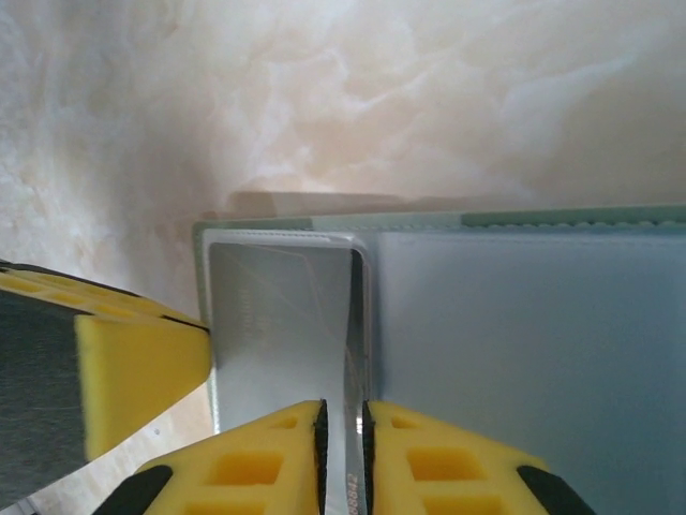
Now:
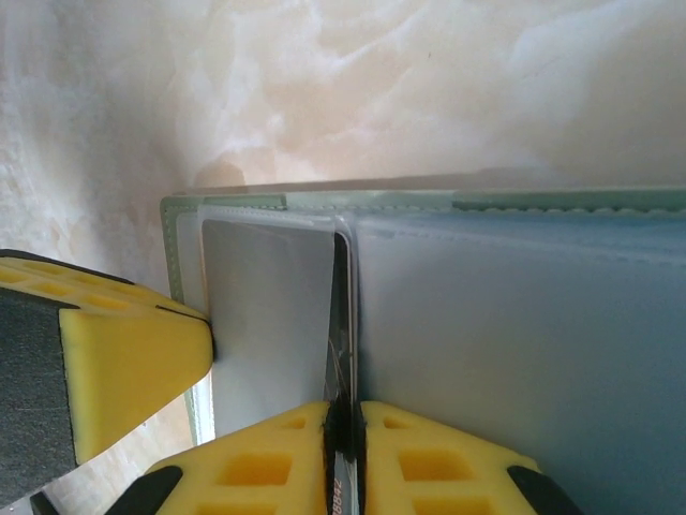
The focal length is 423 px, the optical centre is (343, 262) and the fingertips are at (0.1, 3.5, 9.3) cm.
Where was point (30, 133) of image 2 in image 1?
[62, 157]
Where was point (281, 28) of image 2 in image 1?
[312, 76]
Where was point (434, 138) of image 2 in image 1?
[441, 170]
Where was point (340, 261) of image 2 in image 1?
[356, 274]
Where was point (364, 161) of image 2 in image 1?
[383, 186]
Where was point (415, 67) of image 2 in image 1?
[425, 112]
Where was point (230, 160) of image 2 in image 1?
[261, 184]
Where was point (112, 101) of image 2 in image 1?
[148, 130]
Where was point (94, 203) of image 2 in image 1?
[122, 222]
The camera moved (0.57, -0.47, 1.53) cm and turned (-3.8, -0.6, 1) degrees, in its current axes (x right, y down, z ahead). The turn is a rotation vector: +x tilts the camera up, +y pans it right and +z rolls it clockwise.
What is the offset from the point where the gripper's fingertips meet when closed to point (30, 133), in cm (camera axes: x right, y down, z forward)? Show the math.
In image 1: (62, 157)
Lens distortion: small
Without the rotation = (62, 157) rotated by (3.8, 0.6, -1) degrees = (61, 133)
Parallax in x = 61 − 30 = 31 px
Pixels from centre = 61 − 343 = -282 px
Depth = (focal length × move right − pixels from centre × move ahead) / parallax = (423 × 0.57 − (-282) × 1.53) / 31 = (241.11 − (-431.46)) / 31 = 672.57 / 31 = 21.7 cm
Right of the camera ≈ -16.3 cm
Down from the camera ≈ -6.7 cm
Offset = (right, down, depth) − fingertips = (-16.3, -6.7, 21.7) − (0.1, 3.5, 9.3) = (-16.4, -10.2, 12.4) cm
If I closed now, would that point be between the fingertips? no
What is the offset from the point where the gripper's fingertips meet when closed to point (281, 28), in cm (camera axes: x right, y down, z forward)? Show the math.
In image 1: (312, 76)
Lens distortion: small
Without the rotation = (312, 76) rotated by (3.8, 0.6, -1) degrees = (312, 42)
Parallax in x = 312 − 281 = 31 px
Pixels from centre = 312 − 343 = -31 px
Depth = (focal length × move right − pixels from centre × move ahead) / parallax = (423 × 0.57 − (-31) × 1.53) / 31 = (241.11 − (-47.43)) / 31 = 288.54 / 31 = 9.3 cm
Right of the camera = (x − centre x) × depth / focal length = (281 − 343) × 9.3 / 423 = -1.4 cm
Down from the camera = (y − centre y) × depth / focal length = (28 − 262) × 9.3 / 423 = -5.1 cm
Offset = (right, down, depth) − fingertips = (-1.4, -5.1, 9.3) − (0.1, 3.5, 9.3) = (-1.5, -8.6, 0.0) cm
If I closed now, would that point be between the fingertips? no
